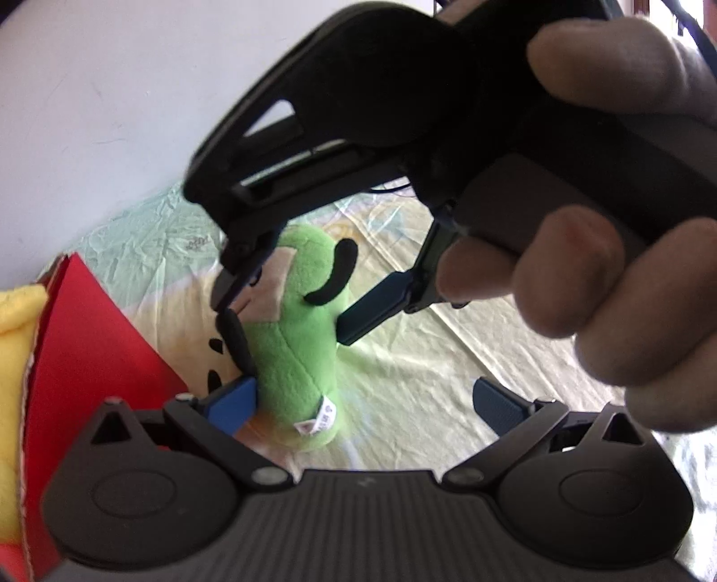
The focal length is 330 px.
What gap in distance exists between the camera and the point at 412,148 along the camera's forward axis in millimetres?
86

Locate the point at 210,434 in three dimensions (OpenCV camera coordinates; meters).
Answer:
(-0.041, 0.035, 0.073)

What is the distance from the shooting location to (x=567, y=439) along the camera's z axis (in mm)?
80

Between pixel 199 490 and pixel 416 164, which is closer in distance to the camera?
pixel 199 490

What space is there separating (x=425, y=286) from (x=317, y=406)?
0.075 metres

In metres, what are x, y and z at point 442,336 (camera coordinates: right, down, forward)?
(0.046, 0.025, 0.211)

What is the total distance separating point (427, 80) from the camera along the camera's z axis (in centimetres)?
6.6

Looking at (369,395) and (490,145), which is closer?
(490,145)

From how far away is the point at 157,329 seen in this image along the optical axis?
250 millimetres

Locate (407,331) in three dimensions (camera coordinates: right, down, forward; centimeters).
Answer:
(2.4, 2.2, 21.8)

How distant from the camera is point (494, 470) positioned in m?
0.062

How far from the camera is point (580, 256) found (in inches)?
1.83

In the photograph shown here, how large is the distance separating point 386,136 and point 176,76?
511 mm

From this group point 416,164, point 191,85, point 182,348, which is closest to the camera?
point 416,164

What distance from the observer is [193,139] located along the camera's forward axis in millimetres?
448

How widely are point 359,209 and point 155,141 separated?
1.274 feet

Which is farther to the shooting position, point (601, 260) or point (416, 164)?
point (416, 164)

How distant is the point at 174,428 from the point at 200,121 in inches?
20.81

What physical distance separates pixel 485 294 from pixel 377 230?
0.724 feet

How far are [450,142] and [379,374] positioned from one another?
5.88 inches

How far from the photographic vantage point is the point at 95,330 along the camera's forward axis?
0.382 ft

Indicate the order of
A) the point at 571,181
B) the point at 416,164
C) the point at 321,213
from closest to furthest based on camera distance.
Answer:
the point at 571,181 → the point at 416,164 → the point at 321,213

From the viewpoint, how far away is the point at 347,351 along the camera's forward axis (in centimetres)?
21.4
